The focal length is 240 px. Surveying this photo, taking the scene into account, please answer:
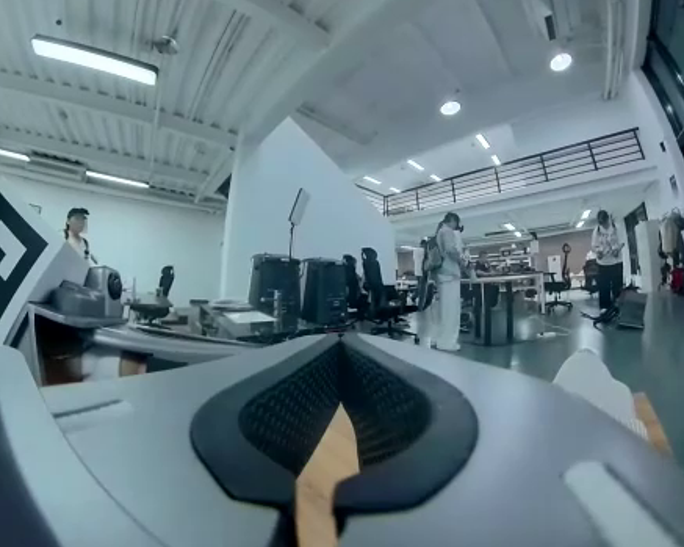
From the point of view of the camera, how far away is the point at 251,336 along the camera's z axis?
1.075 metres

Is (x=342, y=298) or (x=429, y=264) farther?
(x=342, y=298)

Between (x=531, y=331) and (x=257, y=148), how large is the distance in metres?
4.083

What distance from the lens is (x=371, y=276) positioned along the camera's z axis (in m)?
2.677

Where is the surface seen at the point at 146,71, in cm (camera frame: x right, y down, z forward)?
(-151.3, -142.2, 103.4)

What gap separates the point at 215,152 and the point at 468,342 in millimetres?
4302

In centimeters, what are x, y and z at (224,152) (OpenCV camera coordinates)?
(-168.3, -163.8, 281.3)

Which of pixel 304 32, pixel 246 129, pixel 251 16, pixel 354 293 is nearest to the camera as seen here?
pixel 251 16

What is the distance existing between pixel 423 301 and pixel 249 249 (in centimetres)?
191.0

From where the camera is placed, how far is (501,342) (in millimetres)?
2429

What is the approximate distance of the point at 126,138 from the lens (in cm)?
235.9

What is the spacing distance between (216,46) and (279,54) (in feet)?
1.745

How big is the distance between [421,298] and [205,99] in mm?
3132

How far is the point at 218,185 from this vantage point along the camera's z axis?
3.687m

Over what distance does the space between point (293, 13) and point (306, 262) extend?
2724 millimetres

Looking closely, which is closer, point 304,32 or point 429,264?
point 304,32

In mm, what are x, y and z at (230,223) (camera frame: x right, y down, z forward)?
(-1154, -485, 2260)

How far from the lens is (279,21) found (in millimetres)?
929

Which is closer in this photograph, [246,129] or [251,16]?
[251,16]

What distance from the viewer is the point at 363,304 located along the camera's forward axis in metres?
3.557

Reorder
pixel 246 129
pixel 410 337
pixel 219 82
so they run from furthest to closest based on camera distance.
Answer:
pixel 410 337 > pixel 246 129 > pixel 219 82

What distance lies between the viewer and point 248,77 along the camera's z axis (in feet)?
5.199

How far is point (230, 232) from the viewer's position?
7.445 feet
